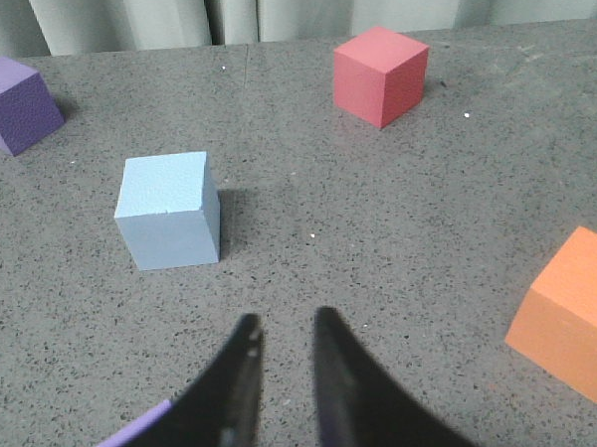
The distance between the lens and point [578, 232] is 28.8 cm.
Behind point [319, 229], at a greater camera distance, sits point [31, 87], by 6.3 cm.
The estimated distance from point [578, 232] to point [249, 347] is 25.9 cm.
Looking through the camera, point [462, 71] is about 51.4 cm away.
